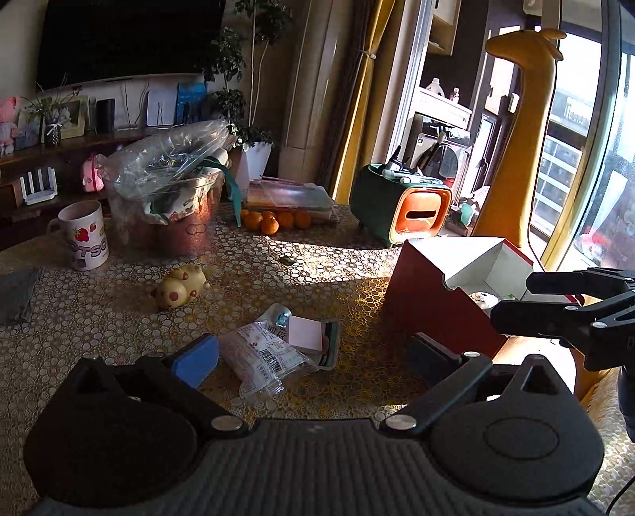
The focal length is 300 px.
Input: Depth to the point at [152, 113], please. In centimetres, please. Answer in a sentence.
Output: The distance from the camera to the point at [152, 113] is 152.4 centimetres.
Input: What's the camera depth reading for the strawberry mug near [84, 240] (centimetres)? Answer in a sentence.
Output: The estimated depth of the strawberry mug near [84, 240] from the camera is 36.2 centimetres.
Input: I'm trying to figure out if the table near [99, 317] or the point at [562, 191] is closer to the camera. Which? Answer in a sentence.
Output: Of the table near [99, 317] and the point at [562, 191], nearest the camera position is the table near [99, 317].
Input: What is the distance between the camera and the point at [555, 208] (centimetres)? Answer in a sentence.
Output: The estimated depth of the point at [555, 208] from the camera is 205.1 centimetres.
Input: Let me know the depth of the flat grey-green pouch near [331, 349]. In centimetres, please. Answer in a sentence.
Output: From the viewpoint of this photo, the flat grey-green pouch near [331, 349] is 33.8 centimetres away.
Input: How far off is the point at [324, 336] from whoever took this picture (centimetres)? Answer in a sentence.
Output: From the look of it, the point at [324, 336] is 35.5 centimetres from the camera.
